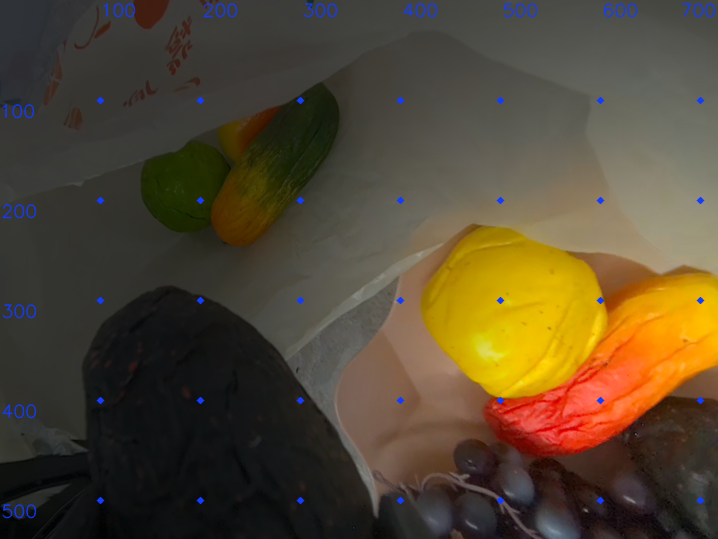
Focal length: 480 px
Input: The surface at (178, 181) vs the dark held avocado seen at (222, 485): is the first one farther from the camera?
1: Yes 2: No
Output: 1
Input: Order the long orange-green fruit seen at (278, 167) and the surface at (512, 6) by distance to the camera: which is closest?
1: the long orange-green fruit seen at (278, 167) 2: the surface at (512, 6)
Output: 2
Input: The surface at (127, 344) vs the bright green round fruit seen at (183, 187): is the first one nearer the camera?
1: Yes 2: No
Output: 1
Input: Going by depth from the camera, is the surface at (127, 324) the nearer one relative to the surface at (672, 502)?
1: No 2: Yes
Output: 2
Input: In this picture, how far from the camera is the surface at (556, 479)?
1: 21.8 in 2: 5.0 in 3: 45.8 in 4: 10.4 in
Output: 4
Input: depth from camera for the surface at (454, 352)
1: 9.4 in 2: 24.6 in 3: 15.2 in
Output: 1
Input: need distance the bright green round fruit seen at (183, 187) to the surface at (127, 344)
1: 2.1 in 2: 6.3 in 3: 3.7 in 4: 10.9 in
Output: 4
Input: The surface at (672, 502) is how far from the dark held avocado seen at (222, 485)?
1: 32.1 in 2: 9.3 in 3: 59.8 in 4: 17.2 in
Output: 2
